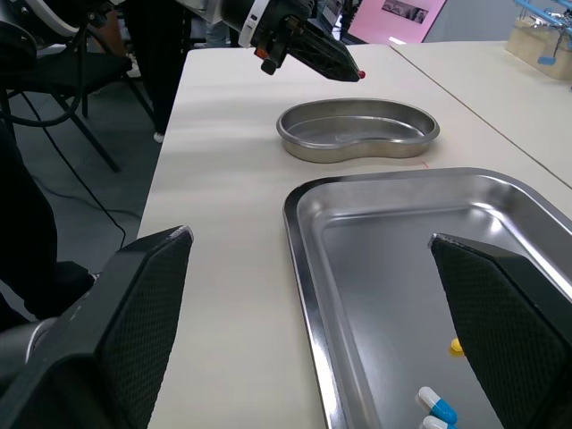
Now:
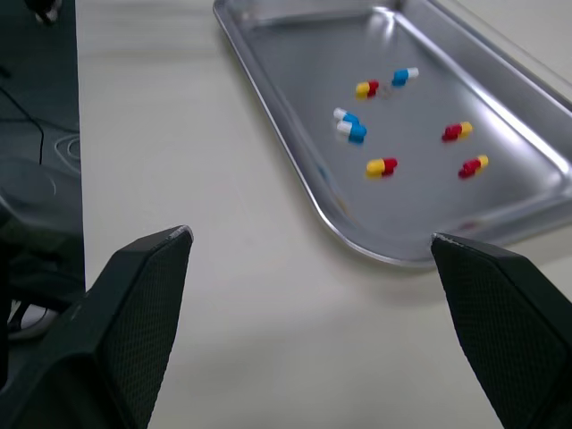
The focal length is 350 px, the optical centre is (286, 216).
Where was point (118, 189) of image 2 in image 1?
out of view
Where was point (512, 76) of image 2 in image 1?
out of view
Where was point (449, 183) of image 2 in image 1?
out of view
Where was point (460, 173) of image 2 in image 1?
out of view
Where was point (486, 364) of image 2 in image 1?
on the gripper
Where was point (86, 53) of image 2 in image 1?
hidden
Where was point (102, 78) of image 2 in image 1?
hidden
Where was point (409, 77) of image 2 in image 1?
hidden
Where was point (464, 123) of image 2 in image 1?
out of view
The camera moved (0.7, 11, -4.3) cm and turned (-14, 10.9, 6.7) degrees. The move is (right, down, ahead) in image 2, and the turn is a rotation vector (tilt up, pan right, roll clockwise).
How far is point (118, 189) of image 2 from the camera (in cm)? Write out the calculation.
Same point in image 1: out of view, so can't triangulate
Depth by eye ≈ 20.6 cm
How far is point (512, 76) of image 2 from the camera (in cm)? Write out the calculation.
Same point in image 1: out of view, so can't triangulate
Depth by eye ≈ 27.5 cm
